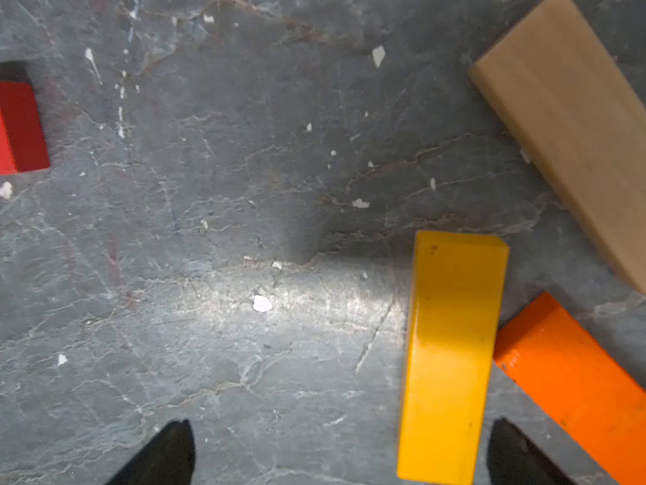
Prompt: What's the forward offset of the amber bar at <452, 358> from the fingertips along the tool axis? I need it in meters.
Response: around 0.038 meters

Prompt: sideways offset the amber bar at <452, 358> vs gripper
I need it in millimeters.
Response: right by 35 millimeters

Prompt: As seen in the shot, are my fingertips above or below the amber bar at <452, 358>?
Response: below

